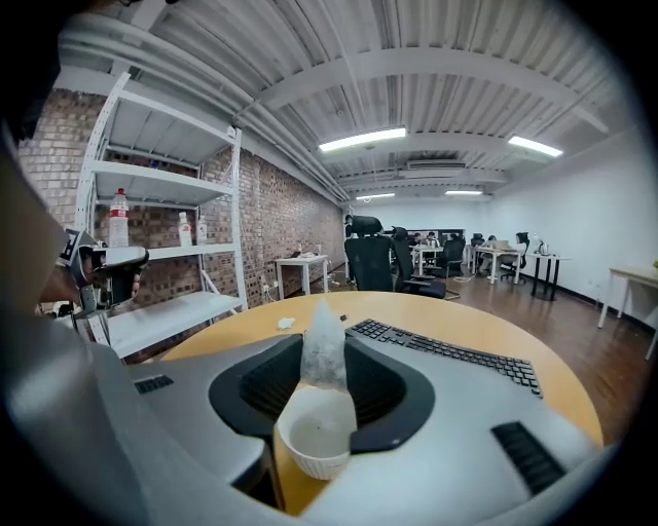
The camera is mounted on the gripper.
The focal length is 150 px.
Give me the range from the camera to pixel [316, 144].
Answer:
It's 8.0 feet away.
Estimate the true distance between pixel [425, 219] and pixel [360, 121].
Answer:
Just about 11.4 feet.
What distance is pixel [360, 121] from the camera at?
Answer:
Roughly 6.1 feet.
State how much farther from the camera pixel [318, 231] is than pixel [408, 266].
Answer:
7.0 feet, approximately.
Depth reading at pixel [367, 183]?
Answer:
Pixel [367, 183] sits about 13.3 feet away.
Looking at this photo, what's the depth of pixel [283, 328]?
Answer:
Approximately 1.4 feet.
